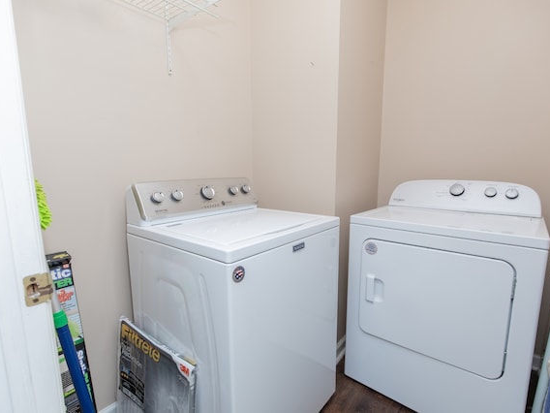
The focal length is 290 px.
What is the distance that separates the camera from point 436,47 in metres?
1.85

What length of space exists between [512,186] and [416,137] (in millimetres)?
638

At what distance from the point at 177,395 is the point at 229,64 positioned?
1662mm

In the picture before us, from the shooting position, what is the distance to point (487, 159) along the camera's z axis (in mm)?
1751

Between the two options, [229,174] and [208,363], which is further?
[229,174]

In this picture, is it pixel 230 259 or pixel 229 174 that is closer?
pixel 230 259

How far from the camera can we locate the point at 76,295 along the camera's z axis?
1175 mm

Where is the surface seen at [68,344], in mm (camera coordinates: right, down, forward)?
(-559, 373, 784)

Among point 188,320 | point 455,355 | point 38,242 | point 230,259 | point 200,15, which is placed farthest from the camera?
point 200,15

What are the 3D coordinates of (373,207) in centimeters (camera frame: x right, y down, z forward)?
(70, 1, 213)

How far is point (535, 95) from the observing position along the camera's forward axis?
1.59 meters

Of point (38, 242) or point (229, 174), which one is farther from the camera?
point (229, 174)

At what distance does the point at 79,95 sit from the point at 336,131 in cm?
117

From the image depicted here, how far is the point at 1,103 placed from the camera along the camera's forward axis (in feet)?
1.66

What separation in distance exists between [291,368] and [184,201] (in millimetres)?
843

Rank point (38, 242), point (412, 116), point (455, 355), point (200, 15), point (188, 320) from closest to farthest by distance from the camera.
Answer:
point (38, 242) → point (188, 320) → point (455, 355) → point (200, 15) → point (412, 116)

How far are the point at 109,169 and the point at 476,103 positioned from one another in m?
2.01

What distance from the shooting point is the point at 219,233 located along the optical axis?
1090 mm

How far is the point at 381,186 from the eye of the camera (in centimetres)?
215

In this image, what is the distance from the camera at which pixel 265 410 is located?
42.7 inches

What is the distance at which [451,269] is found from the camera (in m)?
1.25

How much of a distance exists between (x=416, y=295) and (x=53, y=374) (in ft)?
4.37

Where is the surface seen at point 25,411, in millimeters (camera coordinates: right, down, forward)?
(-502, 412, 582)
